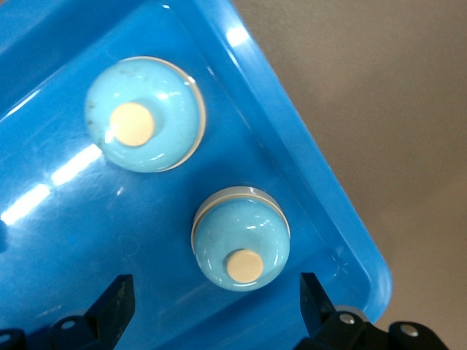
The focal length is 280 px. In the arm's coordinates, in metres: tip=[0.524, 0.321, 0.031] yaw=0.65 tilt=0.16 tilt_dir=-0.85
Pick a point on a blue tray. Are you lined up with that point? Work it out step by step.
Blue tray: pixel (96, 226)
Where the gripper would land: (216, 278)
Offset right in the image: about -0.080 m
Offset up in the image: about 0.020 m
Image right, in the arm's axes = (cos(yaw), sin(yaw)) = (cos(0.65), sin(0.65)) = (0.796, 0.605)
Image up, in the arm's axes = (-sin(yaw), cos(yaw)) = (-0.605, 0.796)
Move = offset right * image right + offset up * image up = -0.080 * (0.796, 0.605) + 0.020 * (-0.605, 0.796) = (-0.076, -0.032) m
Target = tip + move = (0.524, 0.321) + (-0.076, -0.032) = (0.448, 0.289) m
Distance to move = sqrt((-0.076)^2 + (-0.032)^2) = 0.082 m
Lined up (within 0.02 m)? 0.082 >= 0.02, so no
